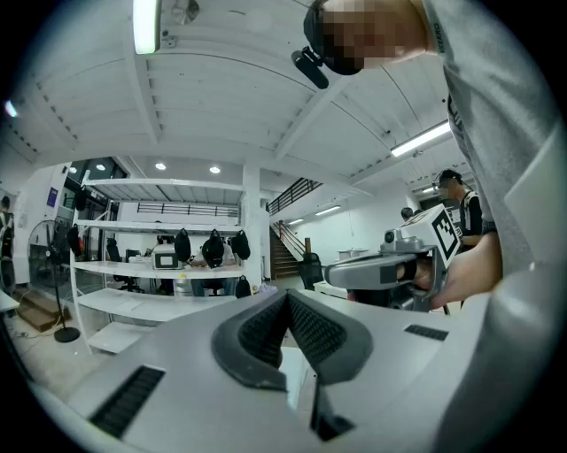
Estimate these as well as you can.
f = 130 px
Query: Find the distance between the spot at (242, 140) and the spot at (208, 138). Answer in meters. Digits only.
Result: 0.52
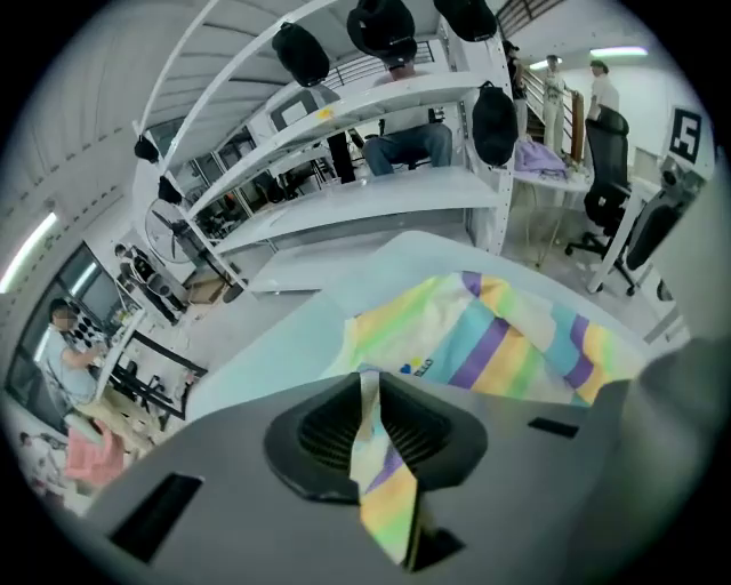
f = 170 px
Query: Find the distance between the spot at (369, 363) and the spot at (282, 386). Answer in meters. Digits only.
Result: 0.13
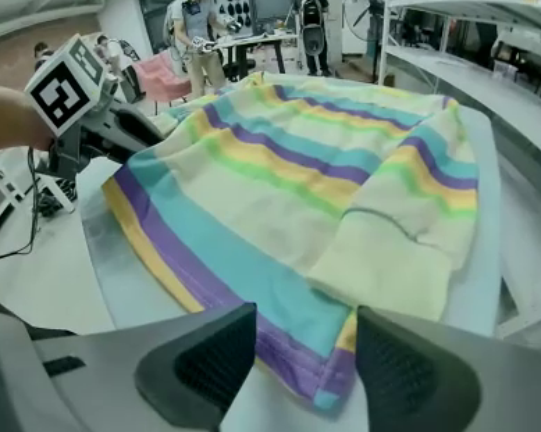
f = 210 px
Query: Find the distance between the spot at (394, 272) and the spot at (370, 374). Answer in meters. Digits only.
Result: 0.07
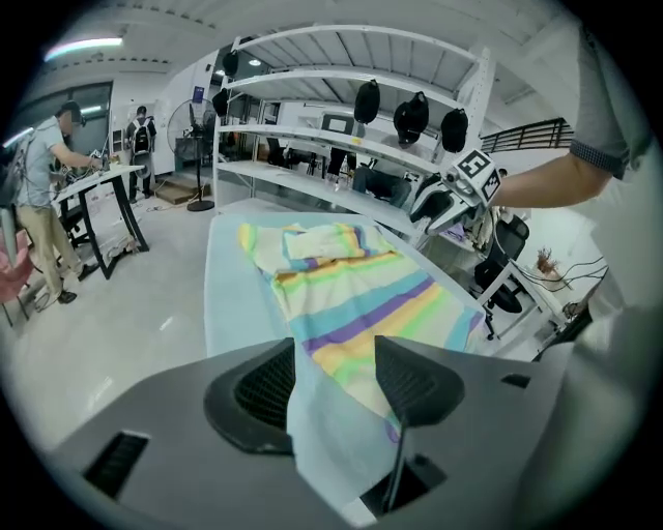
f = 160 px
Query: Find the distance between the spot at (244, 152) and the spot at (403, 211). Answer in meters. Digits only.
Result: 5.68
